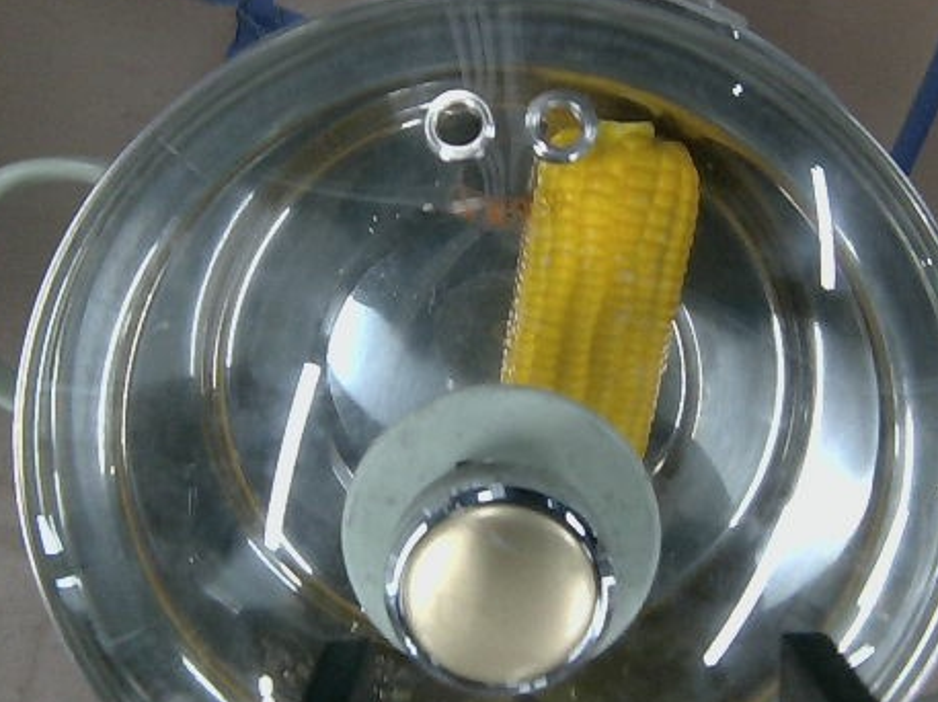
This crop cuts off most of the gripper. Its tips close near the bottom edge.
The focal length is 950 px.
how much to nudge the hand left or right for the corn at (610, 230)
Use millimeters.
Just about 17 mm to the right.
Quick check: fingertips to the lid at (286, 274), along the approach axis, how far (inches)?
The lid at (286, 274) is 6.1 in ahead.
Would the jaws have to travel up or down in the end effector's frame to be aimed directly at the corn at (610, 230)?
To aim directly at the corn at (610, 230), the end effector must shift, in its own frame, up.
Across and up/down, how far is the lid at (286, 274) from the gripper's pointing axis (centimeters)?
Aligning the claw with the lid at (286, 274) in the gripper's frame takes 8.2 cm to the left and 6.0 cm up.
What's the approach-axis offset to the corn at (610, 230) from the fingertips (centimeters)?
About 11.2 cm, forward only.
